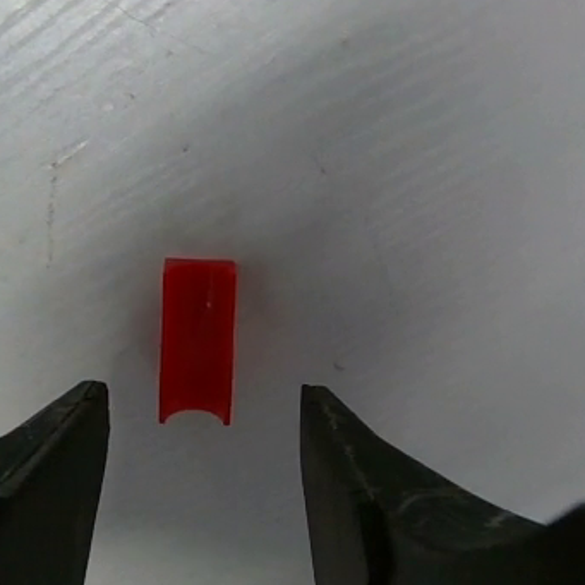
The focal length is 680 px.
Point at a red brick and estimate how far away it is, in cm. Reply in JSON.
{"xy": [198, 338], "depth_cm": 14.7}
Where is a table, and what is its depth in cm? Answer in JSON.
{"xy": [513, 163], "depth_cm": 14.5}
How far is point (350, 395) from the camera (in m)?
0.167
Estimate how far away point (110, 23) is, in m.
0.131
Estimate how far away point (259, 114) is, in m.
0.139
